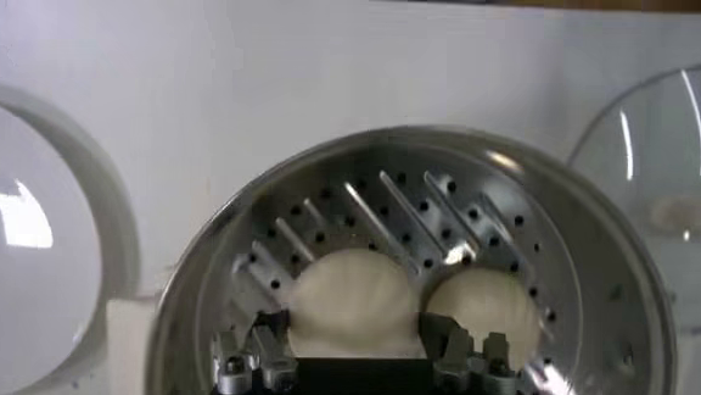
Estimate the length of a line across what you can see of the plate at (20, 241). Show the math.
Physical size ≈ 28.1 cm
Opposite edges: (21, 121), (21, 388)
Apparent size = 388 - 121 = 267 px
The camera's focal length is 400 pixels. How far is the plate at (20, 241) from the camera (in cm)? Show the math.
Distance from the camera = focal length × physical size / apparent size = 400 × 28.1 / 267 = 42.1 cm
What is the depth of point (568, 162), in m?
0.419
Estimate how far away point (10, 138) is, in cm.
38.3
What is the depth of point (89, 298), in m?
0.409
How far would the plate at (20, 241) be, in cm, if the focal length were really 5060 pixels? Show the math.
Distance from the camera = focal length × physical size / apparent size = 5060 × 28.1 / 267 = 532.5 cm
